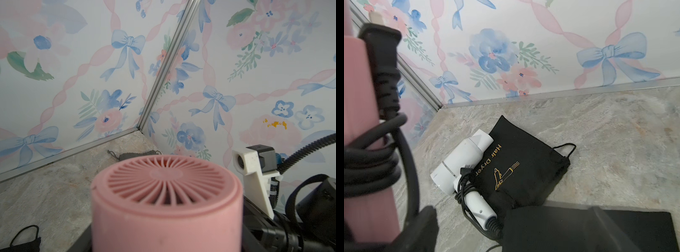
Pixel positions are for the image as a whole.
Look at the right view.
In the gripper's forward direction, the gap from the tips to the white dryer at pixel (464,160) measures 33.4 centimetres.
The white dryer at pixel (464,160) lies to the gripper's left.
